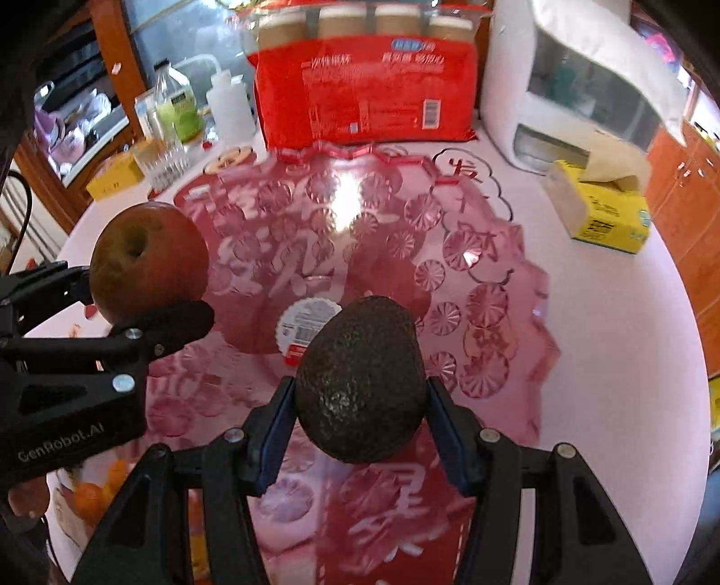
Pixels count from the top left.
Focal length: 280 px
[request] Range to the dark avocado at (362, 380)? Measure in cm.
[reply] 9.6 centimeters
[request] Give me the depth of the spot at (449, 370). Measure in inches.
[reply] 5.9 inches
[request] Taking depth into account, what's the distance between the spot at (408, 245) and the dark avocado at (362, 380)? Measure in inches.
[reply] 5.3 inches
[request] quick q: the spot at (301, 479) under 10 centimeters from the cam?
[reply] No
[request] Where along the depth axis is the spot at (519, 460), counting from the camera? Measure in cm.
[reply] 6.1 centimeters
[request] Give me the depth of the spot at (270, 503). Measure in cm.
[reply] 13.9 centimeters
